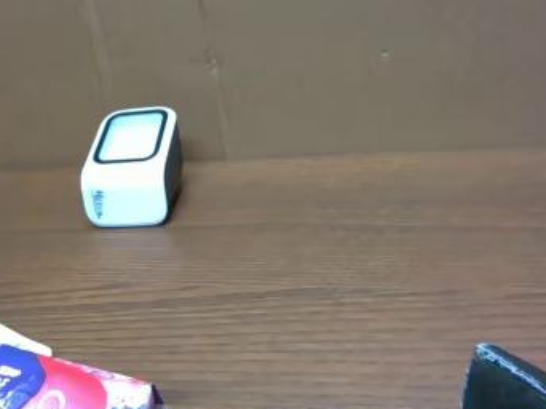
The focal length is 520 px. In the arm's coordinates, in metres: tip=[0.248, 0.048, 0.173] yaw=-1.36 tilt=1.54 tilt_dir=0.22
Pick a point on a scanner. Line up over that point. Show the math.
Scanner: at (131, 171)
Going straight down, the gripper lands: below the picture
Gap right in the picture: about -0.103 m
Gap up in the picture: about 0.397 m
Picture right, in the arm's axes = (cos(yaw), sin(yaw)) = (cos(-1.36), sin(-1.36)) = (0.209, -0.978)
Picture up, in the arm's axes = (-sin(yaw), cos(yaw)) = (0.978, 0.209)
Move = gap right * picture right + gap up * picture up = -0.103 * (0.209, -0.978) + 0.397 * (0.978, 0.209) = (0.367, 0.184) m
Goal = tip + move = (0.248, 0.048) + (0.367, 0.184) = (0.615, 0.232) m
Distance to move = sqrt(0.367^2 + 0.184^2) = 0.411 m
Already lined up (within 0.02 m)? 0.411 >= 0.02, so no
